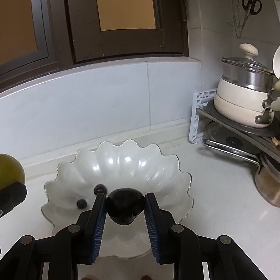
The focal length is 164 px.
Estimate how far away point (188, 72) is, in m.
0.406
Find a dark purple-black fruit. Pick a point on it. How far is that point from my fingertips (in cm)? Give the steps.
Where the fingertips would meet: at (126, 198), depth ≈ 12.9 cm
Dark purple-black fruit: at (125, 206), depth ≈ 11.0 cm
Forward = object depth − fingertip depth = 11.0 − 12.9 = -1.9 cm
Right of the fingertips ≈ -0.1 cm
Down from the fingertips ≈ 0.0 cm
Straight-line distance = √(forward² + right² + down²) = √((-1.9)² + (-0.1)² + 0.0²) = 1.9 cm
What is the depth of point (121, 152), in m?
0.399
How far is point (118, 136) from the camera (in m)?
0.457
